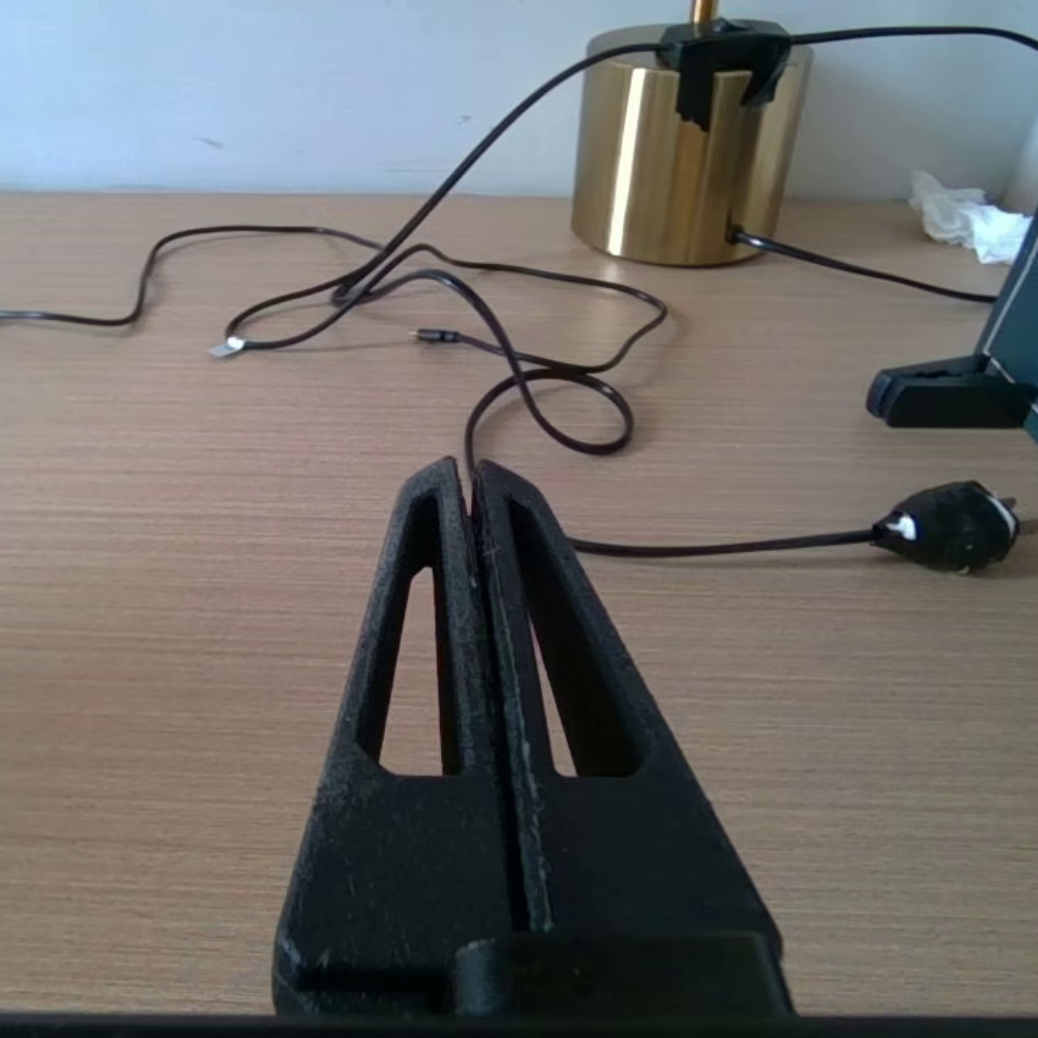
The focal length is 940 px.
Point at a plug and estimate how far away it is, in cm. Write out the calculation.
Position in the image: (952, 528)
Opposite edges: (899, 503), (1011, 548)
Size in pixels = sqrt((1011 - 899)**2 + (548 - 503)**2) = 121 px
Real size ~ 4.2 cm
Depth = focal length * real size / size in pixels = 940 * 4.2 / 121 = 32.6 cm
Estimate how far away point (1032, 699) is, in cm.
29.4
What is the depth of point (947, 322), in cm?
48.4
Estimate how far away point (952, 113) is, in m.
0.595
